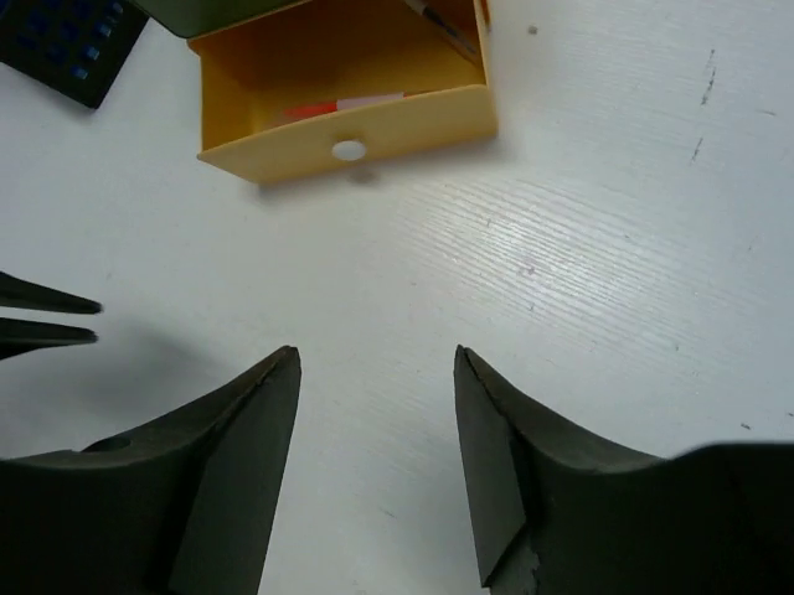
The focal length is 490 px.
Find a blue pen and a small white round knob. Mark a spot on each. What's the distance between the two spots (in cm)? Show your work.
Blue pen: pixel (455, 37), depth ≈ 31.9 cm
Small white round knob: pixel (349, 149), depth ≈ 30.2 cm
Gap in the image plane ≈ 10.6 cm
Depth gap = 31.9 - 30.2 = 1.7 cm
Distance = √(gap in the image plane² + depth gap²) = √(10.6² + 1.7²) = 10.7 cm
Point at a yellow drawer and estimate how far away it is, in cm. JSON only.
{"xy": [313, 52], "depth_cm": 35.6}
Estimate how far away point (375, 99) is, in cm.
33.3
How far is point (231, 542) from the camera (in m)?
0.09
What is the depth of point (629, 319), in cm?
27.8
